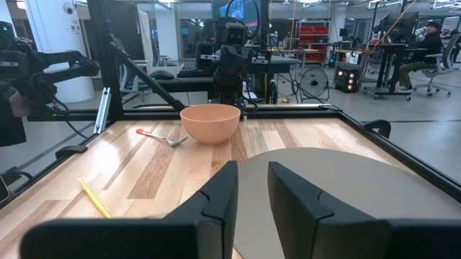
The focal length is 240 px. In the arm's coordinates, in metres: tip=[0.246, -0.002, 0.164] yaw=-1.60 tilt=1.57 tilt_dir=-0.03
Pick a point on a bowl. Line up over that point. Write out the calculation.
Bowl: at (209, 122)
Spot straight below the gripper: below the picture
Gap right in the picture ≈ -0.058 m
Gap up in the picture ≈ 0.399 m
Picture right, in the arm's axes = (cos(yaw), sin(yaw)) = (cos(-1.60), sin(-1.60)) = (-0.029, -1.000)
Picture up, in the arm's axes = (-sin(yaw), cos(yaw)) = (1.000, -0.029)
Move = gap right · picture right + gap up · picture up = -0.058 · (-0.029, -1.000) + 0.399 · (1.000, -0.029) = (0.401, 0.046) m
New position = tip + move = (0.246, -0.002) + (0.401, 0.046) = (0.647, 0.044) m
Length of the move = √(0.401² + 0.046²) = 0.404 m
Lined up to begin with (within 0.02 m)? 0.404 ≥ 0.02, so no
